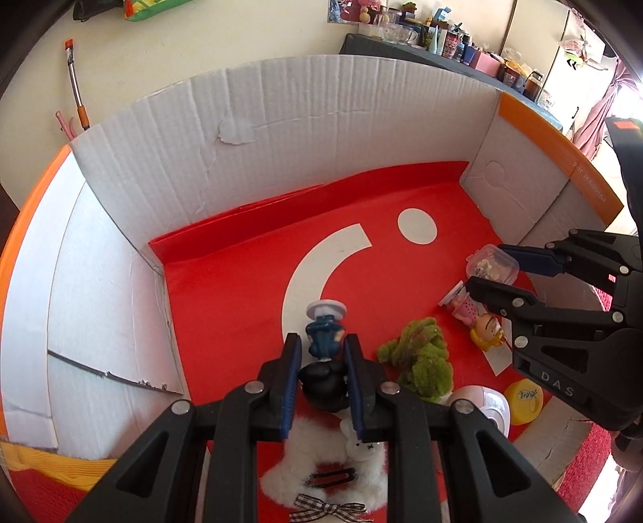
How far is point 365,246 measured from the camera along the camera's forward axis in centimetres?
16.0

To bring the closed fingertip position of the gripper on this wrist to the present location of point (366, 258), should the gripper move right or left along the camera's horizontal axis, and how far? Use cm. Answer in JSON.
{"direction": "right", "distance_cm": 2.9}

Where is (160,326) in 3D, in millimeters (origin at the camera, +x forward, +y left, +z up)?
(116, 92, -27)

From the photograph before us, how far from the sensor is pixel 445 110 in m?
0.124

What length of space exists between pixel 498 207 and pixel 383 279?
13.3 cm

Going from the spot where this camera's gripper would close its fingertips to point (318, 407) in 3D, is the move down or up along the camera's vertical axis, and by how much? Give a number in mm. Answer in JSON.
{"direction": "down", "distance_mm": 23}

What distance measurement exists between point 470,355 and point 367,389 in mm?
93

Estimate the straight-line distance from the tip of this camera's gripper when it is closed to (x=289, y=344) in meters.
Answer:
0.028

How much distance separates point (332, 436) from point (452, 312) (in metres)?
0.098

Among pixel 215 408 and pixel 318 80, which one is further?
pixel 318 80

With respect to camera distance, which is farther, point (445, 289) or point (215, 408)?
point (445, 289)

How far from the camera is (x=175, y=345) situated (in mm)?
121

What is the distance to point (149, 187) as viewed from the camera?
0.094 m

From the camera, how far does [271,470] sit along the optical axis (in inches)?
3.33

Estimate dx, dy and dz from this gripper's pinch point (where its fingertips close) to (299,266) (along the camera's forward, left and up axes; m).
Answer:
(0.018, 0.013, 0.042)

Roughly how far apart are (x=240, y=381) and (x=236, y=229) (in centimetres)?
8.8

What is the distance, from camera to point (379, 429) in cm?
6.3

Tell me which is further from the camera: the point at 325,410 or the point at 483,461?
the point at 325,410

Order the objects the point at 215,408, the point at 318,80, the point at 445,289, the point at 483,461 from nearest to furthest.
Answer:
the point at 483,461 < the point at 215,408 < the point at 318,80 < the point at 445,289

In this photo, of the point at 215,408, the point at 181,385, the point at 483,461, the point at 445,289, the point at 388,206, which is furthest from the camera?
the point at 388,206

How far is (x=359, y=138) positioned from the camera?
129 millimetres

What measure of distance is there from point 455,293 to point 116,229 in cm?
19.6

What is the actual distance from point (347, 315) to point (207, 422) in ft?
0.306

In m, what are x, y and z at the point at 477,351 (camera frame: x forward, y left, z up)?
(0.128, -0.097, -0.045)

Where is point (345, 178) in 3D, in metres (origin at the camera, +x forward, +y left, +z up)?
(0.149, -0.015, 0.065)

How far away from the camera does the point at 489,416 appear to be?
86mm

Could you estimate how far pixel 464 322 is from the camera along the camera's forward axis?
129 millimetres
